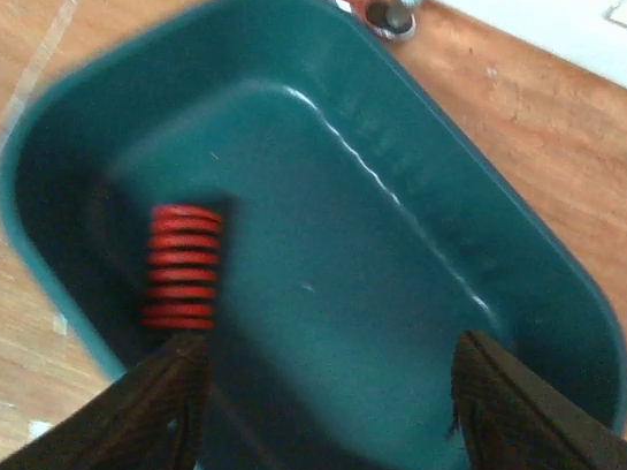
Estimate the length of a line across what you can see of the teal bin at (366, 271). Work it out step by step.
Physical span ~ 15.4 cm
Opposite edges: (214, 369), (467, 139)
Apparent span = sqrt((467 - 214)**2 + (369 - 139)**2) = 342 px
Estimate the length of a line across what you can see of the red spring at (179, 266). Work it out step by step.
Physical span ~ 3.0 cm
Opposite edges: (149, 263), (217, 270)
Apparent span = sqrt((217 - 149)**2 + (270 - 263)**2) = 68 px
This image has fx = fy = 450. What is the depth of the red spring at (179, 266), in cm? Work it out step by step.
Depth = focal length * physical span / apparent span = 450 * 3.0 / 68 = 19.9 cm
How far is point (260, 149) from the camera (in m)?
0.241
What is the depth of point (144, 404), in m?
0.066
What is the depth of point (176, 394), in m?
0.078
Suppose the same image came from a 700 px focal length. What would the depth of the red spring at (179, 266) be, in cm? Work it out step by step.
Depth = focal length * physical span / apparent span = 700 * 3.0 / 68 = 30.9 cm
